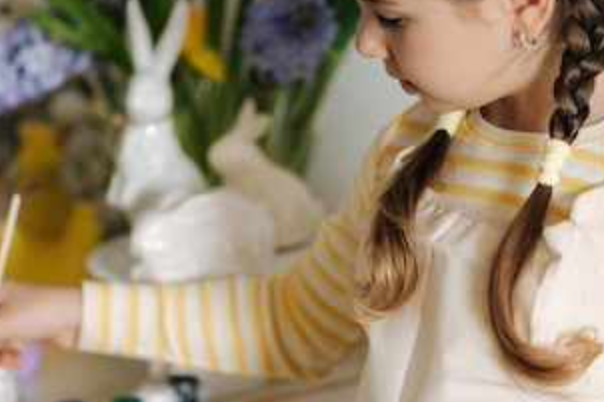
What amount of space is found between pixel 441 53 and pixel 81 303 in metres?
0.43

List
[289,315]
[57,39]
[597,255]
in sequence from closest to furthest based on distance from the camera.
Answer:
1. [597,255]
2. [289,315]
3. [57,39]

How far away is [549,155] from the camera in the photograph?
103 cm

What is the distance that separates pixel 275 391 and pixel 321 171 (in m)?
0.32

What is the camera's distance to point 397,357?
3.74 ft

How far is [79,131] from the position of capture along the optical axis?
161 cm

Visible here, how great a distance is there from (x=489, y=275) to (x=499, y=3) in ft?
0.59

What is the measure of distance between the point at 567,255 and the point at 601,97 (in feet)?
0.35

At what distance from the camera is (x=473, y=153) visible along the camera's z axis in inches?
44.6

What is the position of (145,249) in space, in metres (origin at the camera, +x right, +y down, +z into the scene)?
(-0.13, 0.04, 1.39)

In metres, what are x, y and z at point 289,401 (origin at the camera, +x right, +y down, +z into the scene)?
(-0.01, 0.17, 1.44)

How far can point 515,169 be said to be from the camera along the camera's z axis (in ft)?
3.65

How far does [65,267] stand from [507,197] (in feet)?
2.04

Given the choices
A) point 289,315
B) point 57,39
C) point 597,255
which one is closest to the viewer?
point 597,255

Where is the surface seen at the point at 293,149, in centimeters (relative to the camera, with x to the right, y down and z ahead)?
(-1, -5, 161)

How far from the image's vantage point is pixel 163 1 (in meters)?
1.57

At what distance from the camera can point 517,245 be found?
106cm

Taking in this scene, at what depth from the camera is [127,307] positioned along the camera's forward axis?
132cm

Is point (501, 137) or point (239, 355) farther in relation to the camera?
point (239, 355)

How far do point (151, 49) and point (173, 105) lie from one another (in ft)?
0.31

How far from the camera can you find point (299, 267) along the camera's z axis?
4.29ft

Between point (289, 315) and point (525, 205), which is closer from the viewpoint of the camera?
point (525, 205)

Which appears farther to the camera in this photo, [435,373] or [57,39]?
[57,39]
